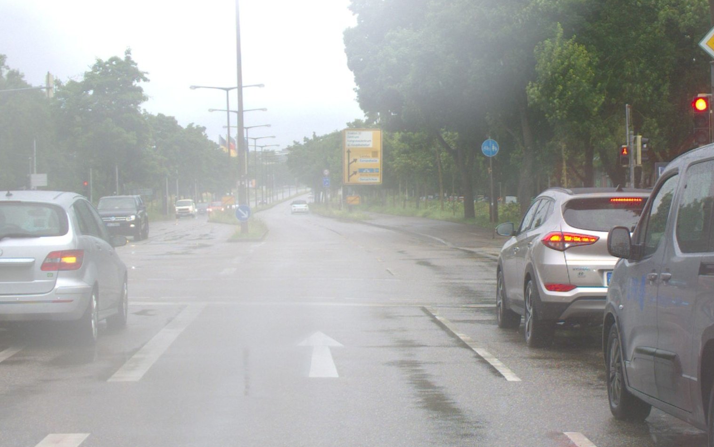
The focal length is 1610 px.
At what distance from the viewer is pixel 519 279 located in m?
18.7

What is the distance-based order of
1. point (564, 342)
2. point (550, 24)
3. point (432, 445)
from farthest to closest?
1. point (550, 24)
2. point (564, 342)
3. point (432, 445)

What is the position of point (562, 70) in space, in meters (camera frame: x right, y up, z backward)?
(7.08, 5.24, -55.76)

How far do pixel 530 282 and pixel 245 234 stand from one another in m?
40.5

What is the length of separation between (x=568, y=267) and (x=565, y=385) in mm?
2817

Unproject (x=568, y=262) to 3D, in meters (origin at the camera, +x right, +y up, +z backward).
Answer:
(2.07, -0.38, -15.79)

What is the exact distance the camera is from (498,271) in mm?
15866

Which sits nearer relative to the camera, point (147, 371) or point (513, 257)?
point (147, 371)

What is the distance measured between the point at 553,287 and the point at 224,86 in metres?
42.3

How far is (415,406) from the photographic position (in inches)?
454

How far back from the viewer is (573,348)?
51.7 feet

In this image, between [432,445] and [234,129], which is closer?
[432,445]

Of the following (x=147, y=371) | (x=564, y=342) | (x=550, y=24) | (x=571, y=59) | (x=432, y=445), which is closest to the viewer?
(x=432, y=445)

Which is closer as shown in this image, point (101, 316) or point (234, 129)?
point (101, 316)

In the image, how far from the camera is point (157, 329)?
60.9ft

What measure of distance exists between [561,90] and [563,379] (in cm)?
4341

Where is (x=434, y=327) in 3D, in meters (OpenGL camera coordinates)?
(0.92, -1.22, -18.99)

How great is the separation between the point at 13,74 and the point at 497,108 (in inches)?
2011

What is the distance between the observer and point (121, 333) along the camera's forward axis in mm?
16191

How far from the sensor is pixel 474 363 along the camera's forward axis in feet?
47.3

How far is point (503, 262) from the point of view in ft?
52.2

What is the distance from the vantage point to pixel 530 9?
203 ft

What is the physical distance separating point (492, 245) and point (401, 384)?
10.6 ft
